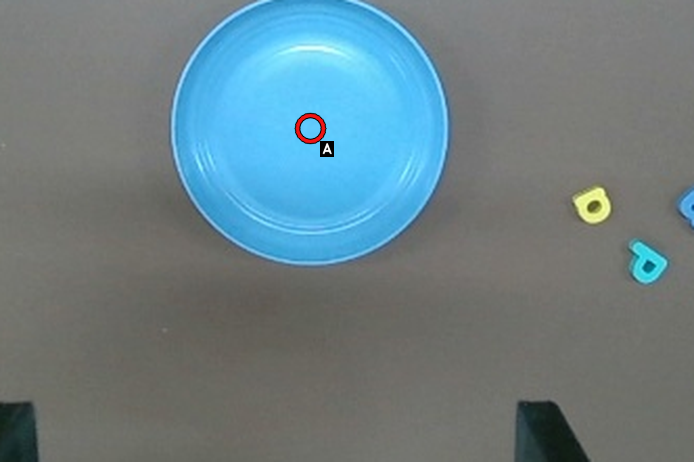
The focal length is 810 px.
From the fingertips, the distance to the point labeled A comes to 439 mm.
